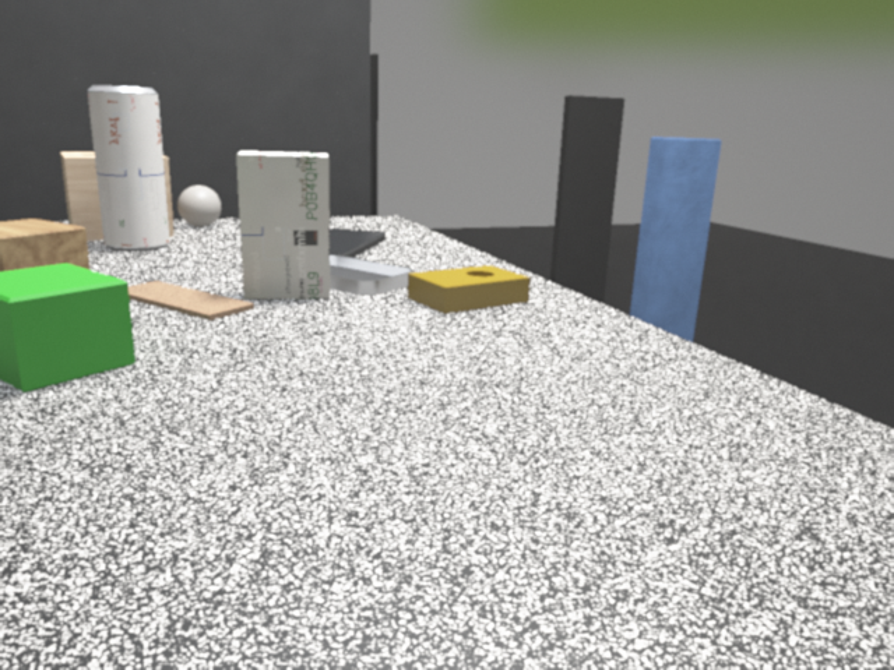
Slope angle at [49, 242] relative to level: 90 degrees
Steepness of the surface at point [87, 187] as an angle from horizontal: 90 degrees
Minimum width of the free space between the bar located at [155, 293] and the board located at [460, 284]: 4.0 in
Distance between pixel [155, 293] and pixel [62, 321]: 6.0 in
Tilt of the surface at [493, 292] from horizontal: 90 degrees
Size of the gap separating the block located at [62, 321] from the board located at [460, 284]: 7.3 in
